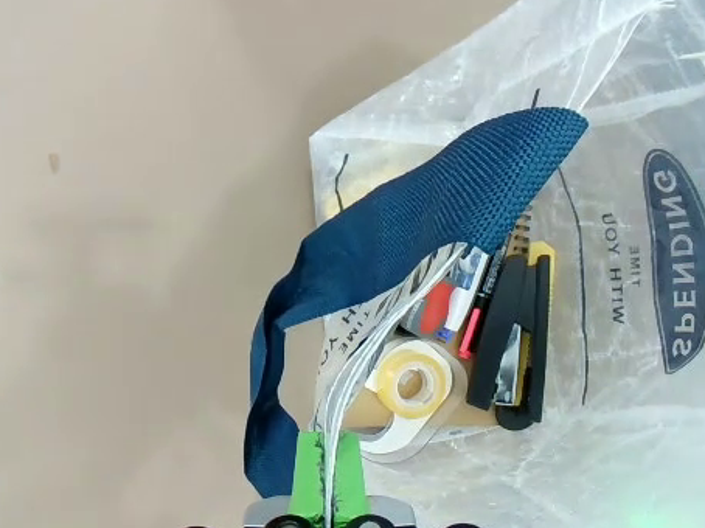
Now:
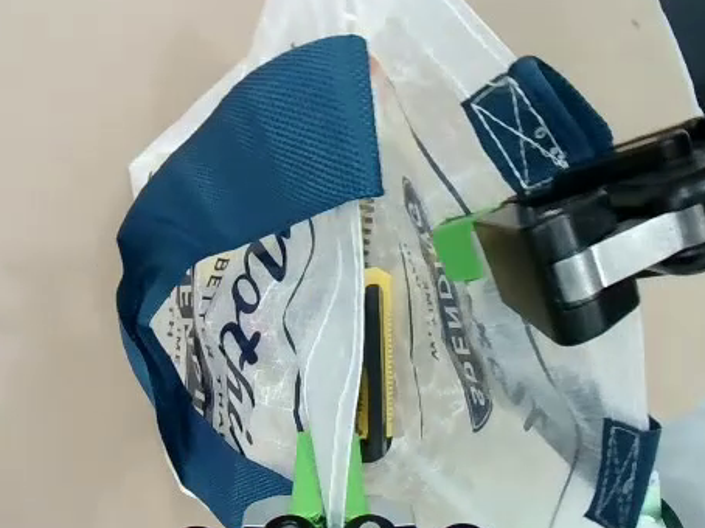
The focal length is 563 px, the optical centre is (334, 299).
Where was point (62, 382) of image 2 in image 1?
[222, 321]
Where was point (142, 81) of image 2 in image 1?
[306, 22]
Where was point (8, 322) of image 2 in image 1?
[166, 258]
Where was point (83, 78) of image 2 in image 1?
[245, 14]
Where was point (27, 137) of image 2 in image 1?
[188, 70]
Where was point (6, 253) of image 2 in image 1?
[166, 187]
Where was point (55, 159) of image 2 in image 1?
[218, 93]
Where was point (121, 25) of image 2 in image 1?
out of view
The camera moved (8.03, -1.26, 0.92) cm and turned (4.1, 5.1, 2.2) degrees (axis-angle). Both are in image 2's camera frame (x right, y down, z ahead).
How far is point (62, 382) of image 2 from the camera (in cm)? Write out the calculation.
In image 1: (222, 321)
Lens distortion: too large to triangulate
Depth by eye ≈ 35.8 cm
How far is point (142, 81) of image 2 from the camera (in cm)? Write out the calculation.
In image 1: (306, 22)
Lens distortion: too large to triangulate
Depth by eye ≈ 38.0 cm
